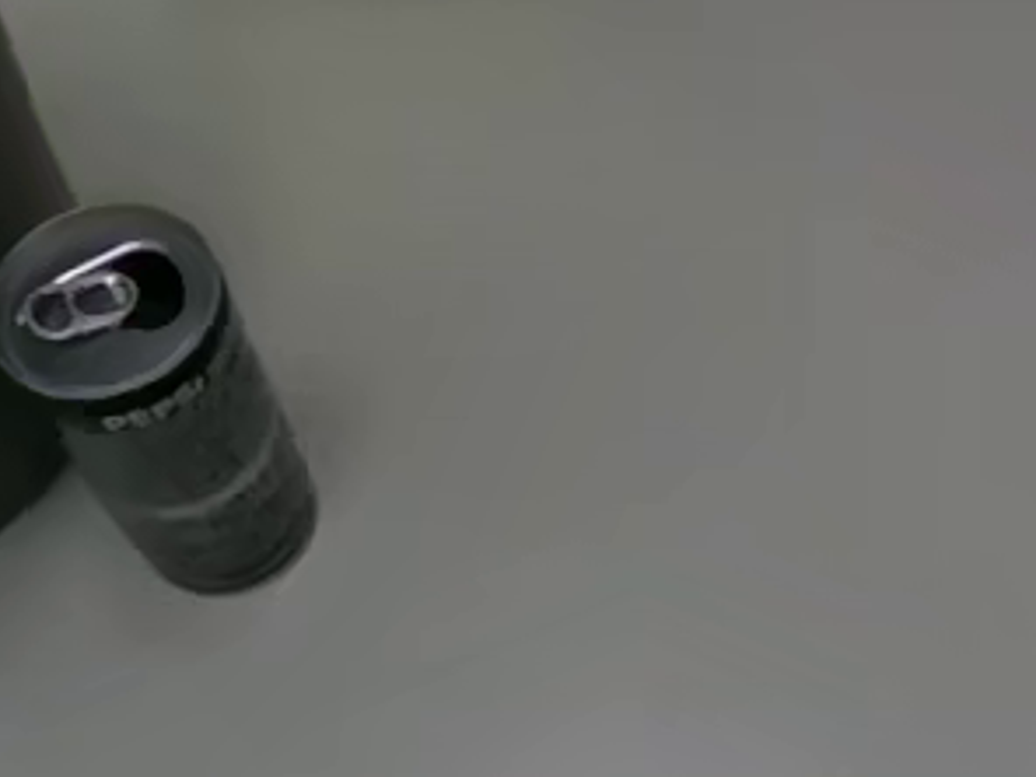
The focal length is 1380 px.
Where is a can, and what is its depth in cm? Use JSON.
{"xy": [141, 351], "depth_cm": 29.8}
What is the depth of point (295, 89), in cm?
46.5
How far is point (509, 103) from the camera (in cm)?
45.7
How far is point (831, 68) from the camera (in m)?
0.457
